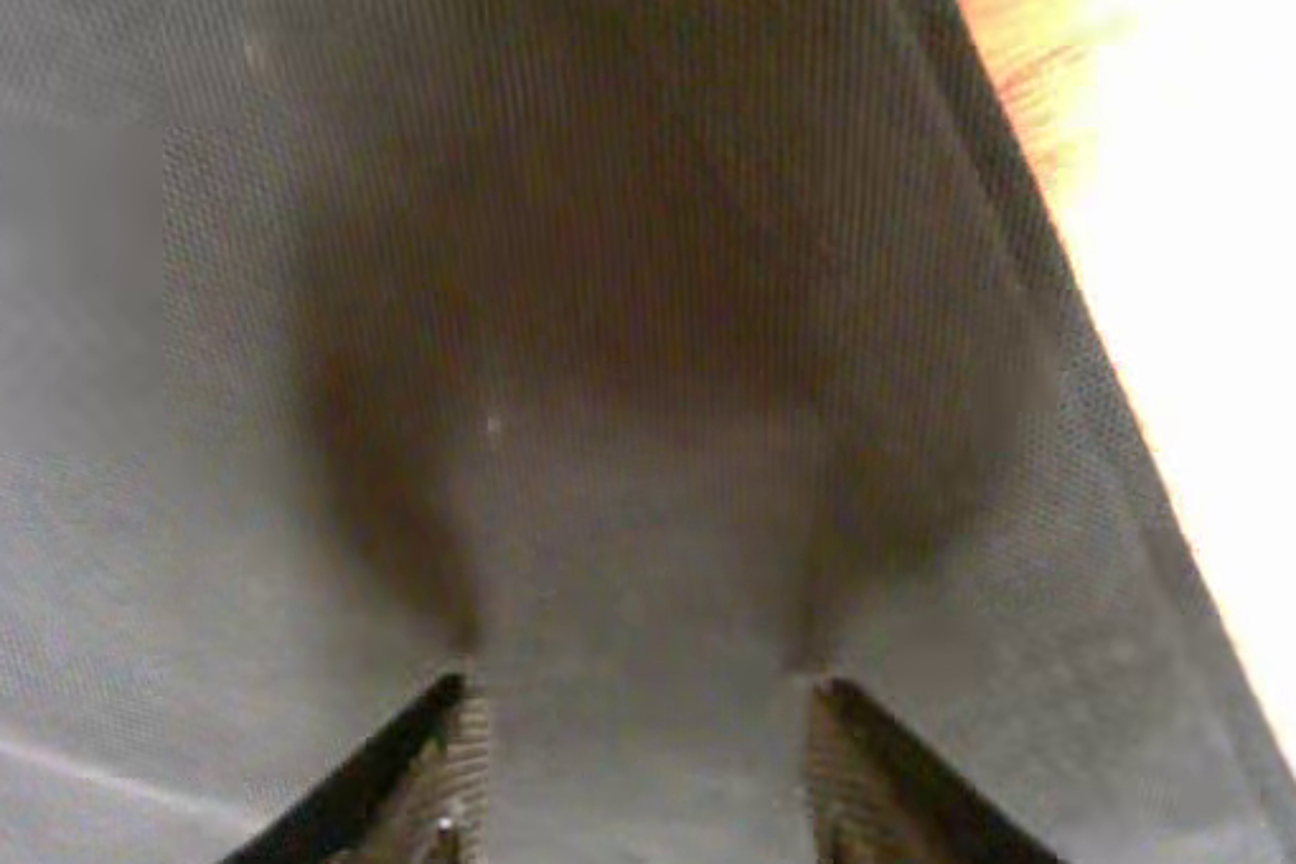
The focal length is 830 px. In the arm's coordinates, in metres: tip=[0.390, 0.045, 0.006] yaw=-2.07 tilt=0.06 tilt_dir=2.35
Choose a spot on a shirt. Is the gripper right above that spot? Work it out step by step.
Shirt: at (219, 346)
Spot straight below the gripper: (644, 647)
Offset right in the image: about -0.046 m
Offset up in the image: about 0.040 m
Image right, in the arm's axes = (cos(yaw), sin(yaw)) = (cos(-2.07), sin(-2.07)) = (-0.479, -0.878)
Image up, in the arm's axes = (-sin(yaw), cos(yaw)) = (0.878, -0.479)
Move = offset right * image right + offset up * image up = -0.046 * (-0.479, -0.878) + 0.040 * (0.878, -0.479) = (0.057, 0.021) m
Goal = tip + move = (0.390, 0.045) + (0.057, 0.021) = (0.447, 0.066) m
Distance to move = sqrt(0.057^2 + 0.021^2) = 0.061 m
Lined up (within 0.02 m)? 0.061 >= 0.02, so no
